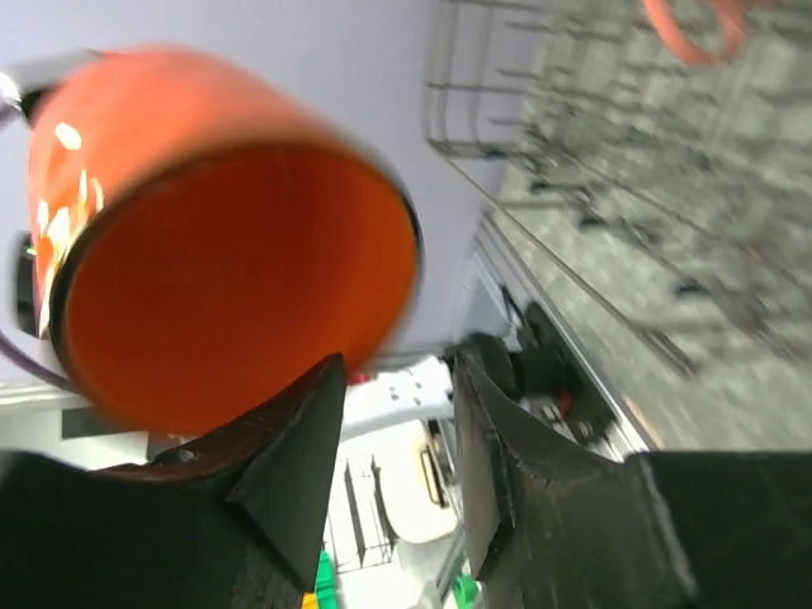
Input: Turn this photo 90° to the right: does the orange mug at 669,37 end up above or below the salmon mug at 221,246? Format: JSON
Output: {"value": "below"}
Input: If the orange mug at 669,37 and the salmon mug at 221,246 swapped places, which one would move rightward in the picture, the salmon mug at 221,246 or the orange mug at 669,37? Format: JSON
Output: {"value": "the salmon mug"}
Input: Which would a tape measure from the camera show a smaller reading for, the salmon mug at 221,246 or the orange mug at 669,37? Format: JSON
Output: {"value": "the salmon mug"}
